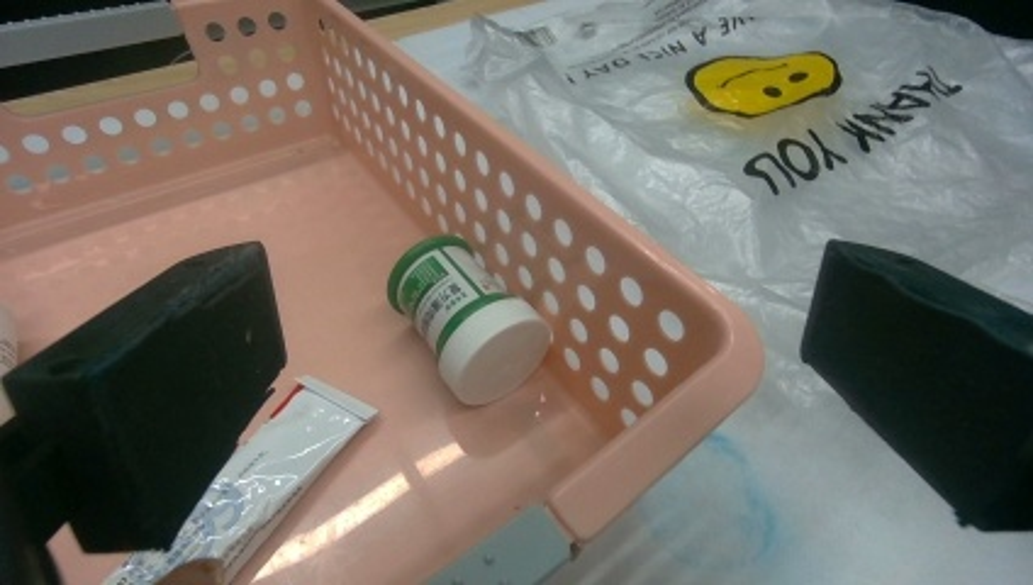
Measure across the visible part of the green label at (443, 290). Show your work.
Real span ≈ 3.1 cm
Opposite edges: (411, 318), (476, 263)
Span in pixels = √((476 − 411)² + (318 − 263)²) = 85 px
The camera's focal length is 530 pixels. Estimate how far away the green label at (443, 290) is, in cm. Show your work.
Depth = focal length × real span / span in pixels = 530 × 3.1 / 85 = 19.3 cm
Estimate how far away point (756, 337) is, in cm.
12.1
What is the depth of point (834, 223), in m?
0.274
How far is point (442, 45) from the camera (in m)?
0.418
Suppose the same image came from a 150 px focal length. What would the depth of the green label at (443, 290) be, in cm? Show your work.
Depth = focal length × real span / span in pixels = 150 × 3.1 / 85 = 5.5 cm
